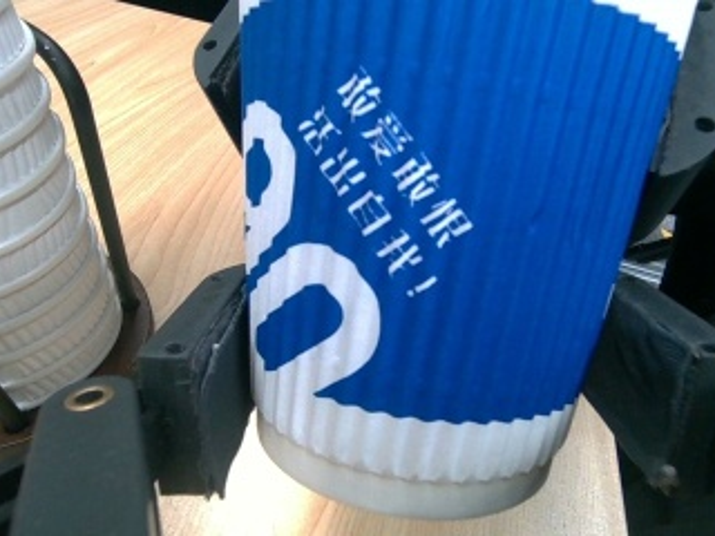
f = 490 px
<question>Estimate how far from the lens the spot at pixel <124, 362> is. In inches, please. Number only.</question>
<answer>8</answer>
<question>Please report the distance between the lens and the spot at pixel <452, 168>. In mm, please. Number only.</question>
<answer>54</answer>
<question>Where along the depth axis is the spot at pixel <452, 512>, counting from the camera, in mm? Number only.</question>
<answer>71</answer>
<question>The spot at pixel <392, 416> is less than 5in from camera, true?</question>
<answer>yes</answer>
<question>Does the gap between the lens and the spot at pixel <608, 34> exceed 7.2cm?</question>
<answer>no</answer>
